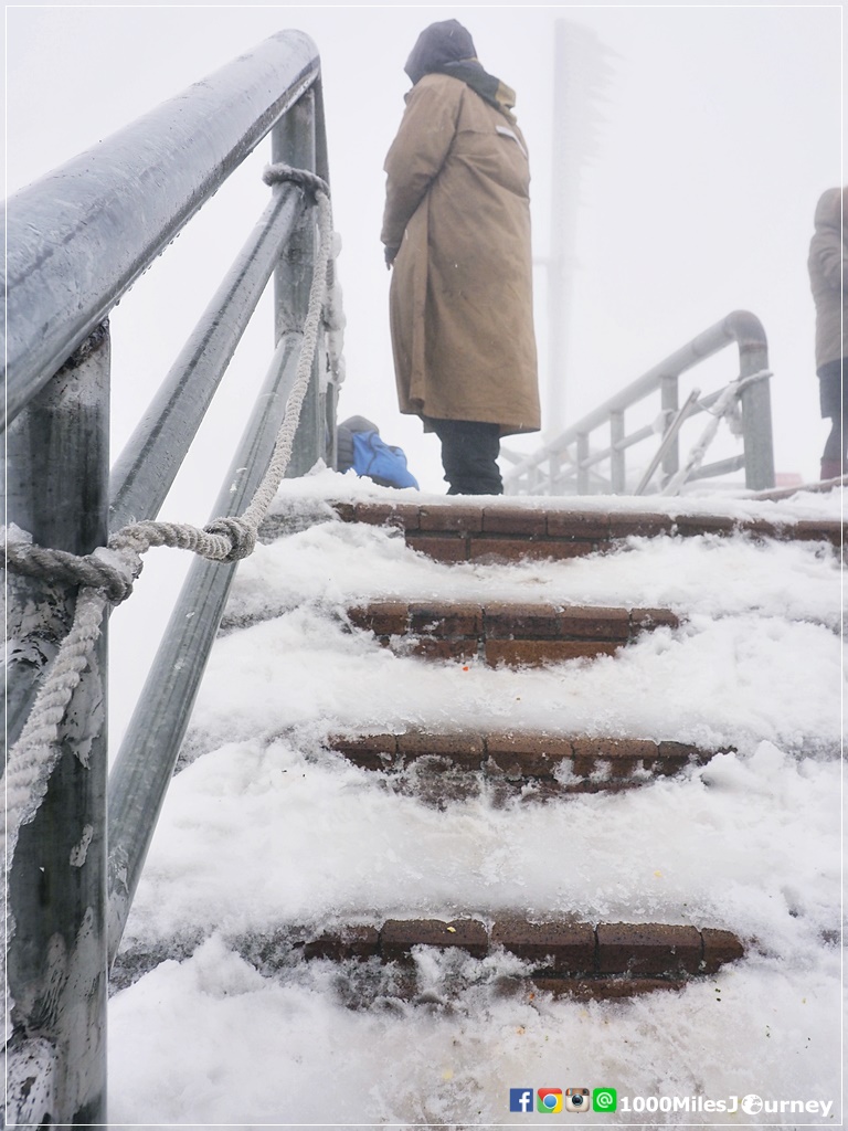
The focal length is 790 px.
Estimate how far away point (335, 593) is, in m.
1.557
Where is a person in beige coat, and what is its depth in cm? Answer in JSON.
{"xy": [463, 261], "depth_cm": 256.1}
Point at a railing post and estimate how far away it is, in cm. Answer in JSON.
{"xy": [298, 279], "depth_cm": 192.7}
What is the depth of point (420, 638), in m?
1.552
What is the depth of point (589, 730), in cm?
140.4
